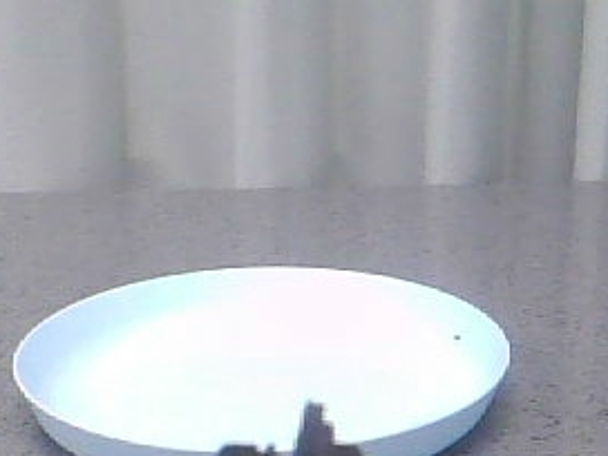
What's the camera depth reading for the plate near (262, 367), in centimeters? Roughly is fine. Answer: 44cm
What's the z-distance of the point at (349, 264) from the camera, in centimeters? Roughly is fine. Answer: 59cm
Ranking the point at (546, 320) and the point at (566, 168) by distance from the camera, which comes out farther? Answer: The point at (566, 168)
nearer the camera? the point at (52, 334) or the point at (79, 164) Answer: The point at (52, 334)
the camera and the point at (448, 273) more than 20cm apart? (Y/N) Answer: Y
